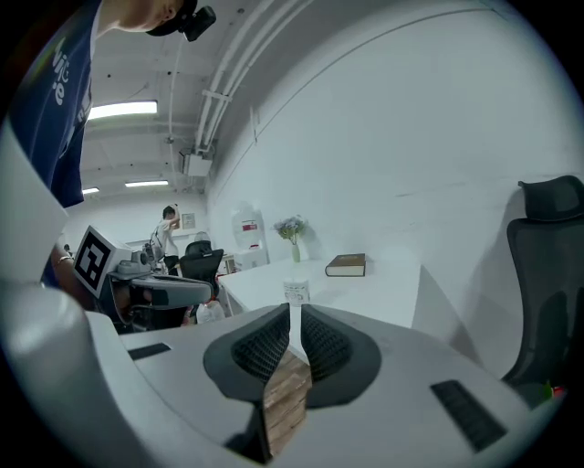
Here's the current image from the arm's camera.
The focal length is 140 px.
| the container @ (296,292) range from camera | 37 cm |
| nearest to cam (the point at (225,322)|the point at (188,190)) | the point at (225,322) |
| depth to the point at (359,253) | 75 cm |
